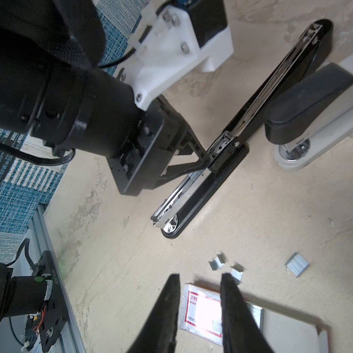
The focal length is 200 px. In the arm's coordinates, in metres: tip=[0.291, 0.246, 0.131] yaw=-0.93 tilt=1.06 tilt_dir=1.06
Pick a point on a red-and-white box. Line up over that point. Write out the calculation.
Red-and-white box: at (202, 308)
Spot straight below the gripper: (272, 283)
Gap right in the picture ≈ -0.069 m
Gap up in the picture ≈ -0.021 m
Picture right, in the arm's axes = (cos(yaw), sin(yaw)) = (cos(-0.93), sin(-0.93)) = (0.598, -0.802)
Picture up, in the arm's axes = (-sin(yaw), cos(yaw)) = (0.802, 0.598)
Move = gap right × picture right + gap up × picture up = -0.069 × (0.598, -0.802) + (-0.021) × (0.802, 0.598) = (-0.058, 0.043) m
Target = tip + move = (0.291, 0.246) + (-0.058, 0.043) = (0.233, 0.289) m
Length of the move = √((-0.058)² + 0.043²) = 0.072 m
Lined up before the move (within 0.02 m)? 0.072 ≥ 0.02, so no
